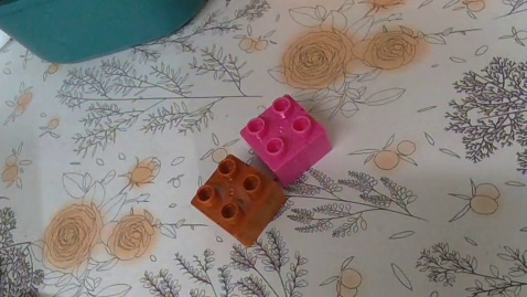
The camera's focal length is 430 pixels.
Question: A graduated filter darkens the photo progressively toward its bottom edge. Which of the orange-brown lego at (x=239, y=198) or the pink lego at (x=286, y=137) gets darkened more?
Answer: the orange-brown lego

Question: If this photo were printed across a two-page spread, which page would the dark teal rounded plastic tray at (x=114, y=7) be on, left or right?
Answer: left

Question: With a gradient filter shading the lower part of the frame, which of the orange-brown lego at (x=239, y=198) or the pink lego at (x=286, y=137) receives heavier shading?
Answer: the orange-brown lego

